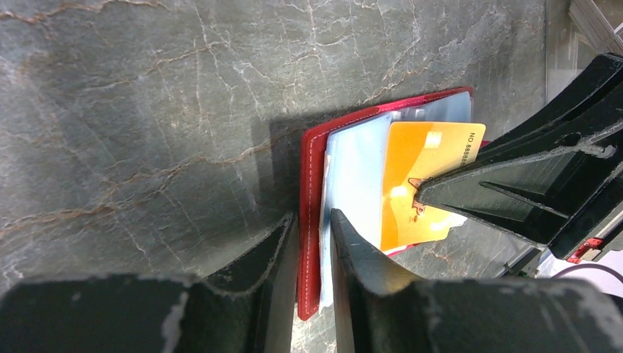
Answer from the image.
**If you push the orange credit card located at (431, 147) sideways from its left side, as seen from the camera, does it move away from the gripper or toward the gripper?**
away from the gripper

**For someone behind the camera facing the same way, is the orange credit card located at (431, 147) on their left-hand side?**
no

